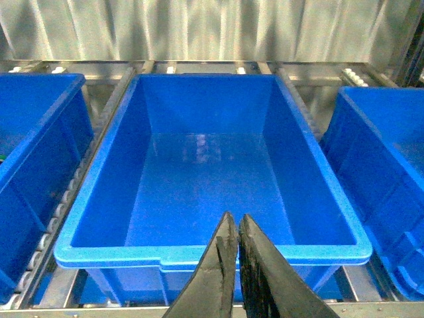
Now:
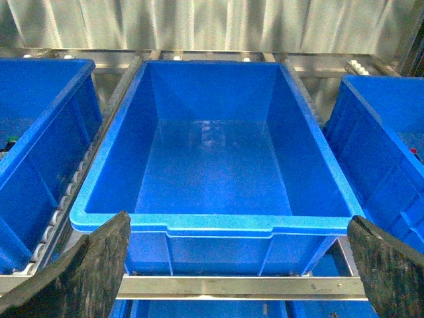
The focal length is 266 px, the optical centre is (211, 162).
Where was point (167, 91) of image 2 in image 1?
[161, 105]
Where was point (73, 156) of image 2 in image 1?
[62, 175]
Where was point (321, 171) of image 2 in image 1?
[322, 192]
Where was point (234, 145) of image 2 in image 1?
[230, 159]
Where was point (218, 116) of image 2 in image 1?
[214, 129]
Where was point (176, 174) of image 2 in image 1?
[171, 191]
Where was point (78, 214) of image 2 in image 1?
[63, 249]
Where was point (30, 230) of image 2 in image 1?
[14, 258]
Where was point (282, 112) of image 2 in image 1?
[279, 126]
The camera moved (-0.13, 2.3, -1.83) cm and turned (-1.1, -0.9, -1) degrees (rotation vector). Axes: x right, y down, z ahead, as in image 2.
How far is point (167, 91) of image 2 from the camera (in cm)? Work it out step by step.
Match in image 1: (161, 105)
Lens distortion: small
Without the rotation = (161, 105) rotated by (1.1, 0.9, 1) degrees = (166, 99)
Shift in y = 99 - 91 = 8 px, too small to triangulate
Depth ≈ 68.9 cm
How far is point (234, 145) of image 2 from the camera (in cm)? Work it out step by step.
Match in image 1: (230, 159)
Lens distortion: small
Without the rotation = (230, 159) rotated by (1.1, 0.9, 1) degrees = (234, 154)
Shift in y = 154 - 145 = 9 px, too small to triangulate
Depth ≈ 66.6 cm
